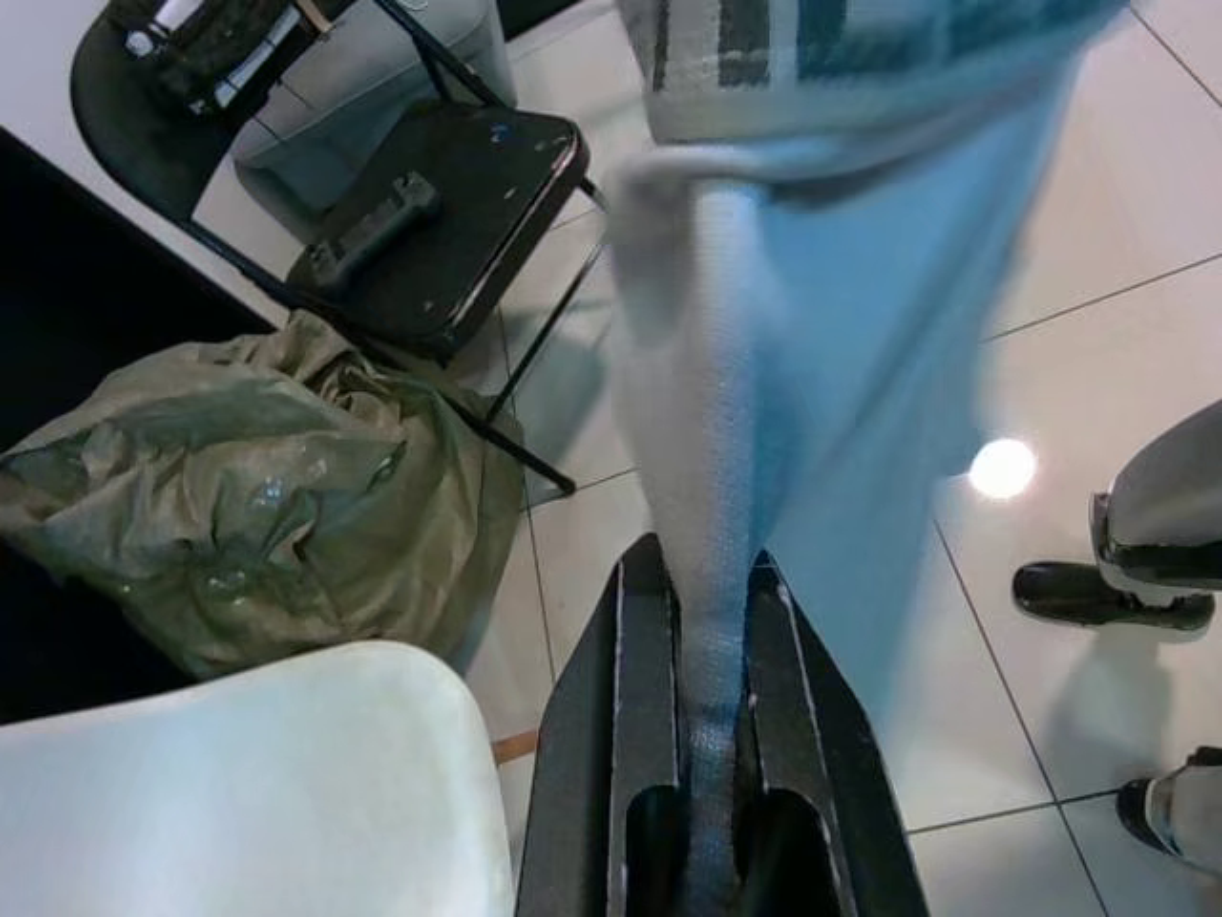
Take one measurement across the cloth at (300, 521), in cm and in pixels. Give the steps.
Physical span ≈ 55.8 cm
Opposite edges: (104, 381), (463, 637)
Span in pixels = √((463 - 104)² + (637 - 381)²) = 441 px
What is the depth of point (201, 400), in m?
0.875
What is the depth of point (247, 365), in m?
0.947
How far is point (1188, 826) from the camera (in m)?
0.538
